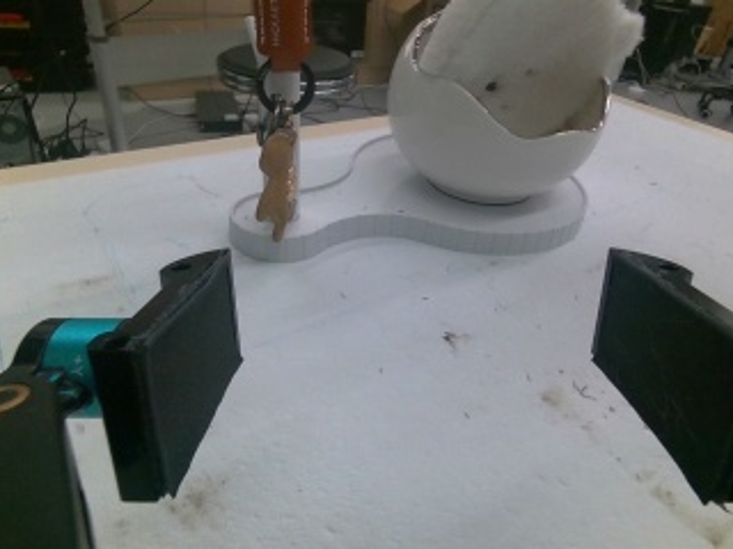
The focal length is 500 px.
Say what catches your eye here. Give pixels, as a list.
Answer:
- bowl [507,126]

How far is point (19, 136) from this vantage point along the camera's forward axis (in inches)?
52.33

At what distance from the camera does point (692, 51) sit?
346.0 cm

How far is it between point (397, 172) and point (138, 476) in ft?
0.98

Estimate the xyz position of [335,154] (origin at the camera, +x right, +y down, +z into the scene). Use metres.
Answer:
(-0.023, -0.088, 0.365)

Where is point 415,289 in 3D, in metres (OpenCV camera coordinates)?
(0.026, 0.008, 0.258)

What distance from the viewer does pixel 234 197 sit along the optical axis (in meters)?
0.32

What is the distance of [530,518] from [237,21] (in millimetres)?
1877

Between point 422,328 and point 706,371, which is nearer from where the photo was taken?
point 706,371

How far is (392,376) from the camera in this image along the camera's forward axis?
206 millimetres

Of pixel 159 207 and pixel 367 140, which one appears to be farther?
pixel 367 140

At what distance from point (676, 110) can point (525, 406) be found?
3.63 metres

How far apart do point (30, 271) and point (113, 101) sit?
5.269 ft

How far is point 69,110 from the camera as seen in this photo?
82.49 inches

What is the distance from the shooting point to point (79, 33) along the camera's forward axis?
2164mm

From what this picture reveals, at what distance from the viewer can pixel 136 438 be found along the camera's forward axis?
7.0cm

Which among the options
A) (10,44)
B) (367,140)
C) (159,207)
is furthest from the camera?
(10,44)

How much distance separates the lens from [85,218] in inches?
11.25
